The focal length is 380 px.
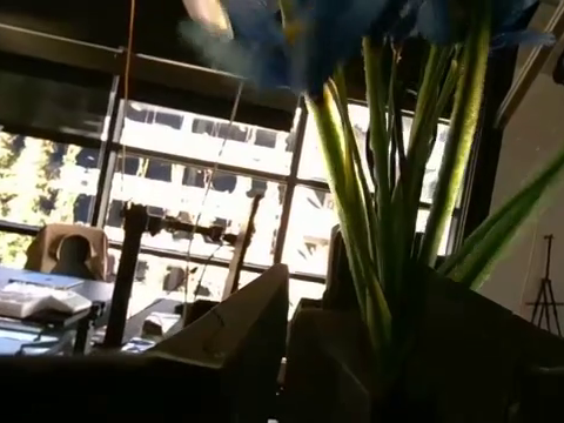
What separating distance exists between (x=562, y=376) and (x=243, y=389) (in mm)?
49

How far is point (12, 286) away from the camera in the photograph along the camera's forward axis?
2.06 meters

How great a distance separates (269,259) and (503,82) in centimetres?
294.8

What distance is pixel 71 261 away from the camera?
2950 mm

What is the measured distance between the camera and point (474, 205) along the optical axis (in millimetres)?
642

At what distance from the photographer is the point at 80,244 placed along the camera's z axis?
305.5 cm

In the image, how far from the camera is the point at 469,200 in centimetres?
64.6

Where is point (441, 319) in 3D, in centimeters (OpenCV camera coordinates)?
(3.8, 2.6, 8.8)

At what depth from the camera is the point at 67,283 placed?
2.30 metres

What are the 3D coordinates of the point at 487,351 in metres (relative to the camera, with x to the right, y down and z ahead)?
(0.039, 0.027, 0.068)

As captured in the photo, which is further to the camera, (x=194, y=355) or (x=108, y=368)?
(x=194, y=355)

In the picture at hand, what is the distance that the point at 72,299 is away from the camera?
2026 mm

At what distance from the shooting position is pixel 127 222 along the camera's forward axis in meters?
1.08

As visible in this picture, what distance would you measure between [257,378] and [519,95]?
71.3cm

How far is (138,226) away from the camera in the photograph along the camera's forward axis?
1084 millimetres

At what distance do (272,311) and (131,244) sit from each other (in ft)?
3.55

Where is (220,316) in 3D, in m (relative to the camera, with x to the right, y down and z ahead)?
(-0.012, 0.020, 0.075)

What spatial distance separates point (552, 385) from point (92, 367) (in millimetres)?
58
